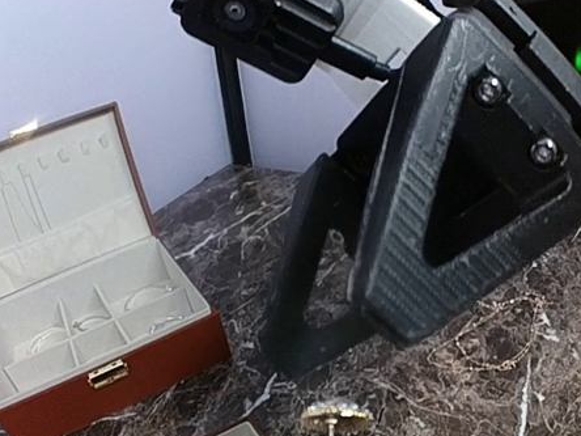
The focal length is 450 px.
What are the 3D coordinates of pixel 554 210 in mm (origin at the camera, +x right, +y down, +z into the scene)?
(66, -2, 98)

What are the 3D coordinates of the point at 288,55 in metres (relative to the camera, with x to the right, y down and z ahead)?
(-0.001, -0.054, 0.142)

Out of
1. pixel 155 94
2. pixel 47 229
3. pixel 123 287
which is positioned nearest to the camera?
pixel 47 229

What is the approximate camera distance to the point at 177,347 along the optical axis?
383 mm

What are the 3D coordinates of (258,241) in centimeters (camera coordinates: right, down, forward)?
(-4.3, 3.2, 60.7)

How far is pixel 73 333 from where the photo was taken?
1.482 feet

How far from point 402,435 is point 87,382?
26.6cm

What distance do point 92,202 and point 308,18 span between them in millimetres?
443

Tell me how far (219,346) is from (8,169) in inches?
12.29

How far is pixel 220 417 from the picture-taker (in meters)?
0.359

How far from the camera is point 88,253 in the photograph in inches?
19.68

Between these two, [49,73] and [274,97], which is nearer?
[49,73]

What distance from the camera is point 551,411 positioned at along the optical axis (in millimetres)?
303

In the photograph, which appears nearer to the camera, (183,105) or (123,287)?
(123,287)

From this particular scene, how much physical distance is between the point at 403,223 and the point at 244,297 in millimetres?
435

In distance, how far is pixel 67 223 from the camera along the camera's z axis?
0.486 m

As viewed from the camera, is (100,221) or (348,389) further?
(100,221)

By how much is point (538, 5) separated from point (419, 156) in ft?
0.428

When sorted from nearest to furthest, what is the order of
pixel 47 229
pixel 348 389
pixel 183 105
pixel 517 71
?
pixel 517 71, pixel 348 389, pixel 47 229, pixel 183 105

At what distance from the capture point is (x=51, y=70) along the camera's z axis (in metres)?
0.549

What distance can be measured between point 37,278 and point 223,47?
44.5 cm

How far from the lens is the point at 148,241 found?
52.0 centimetres

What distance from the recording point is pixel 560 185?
9.9cm
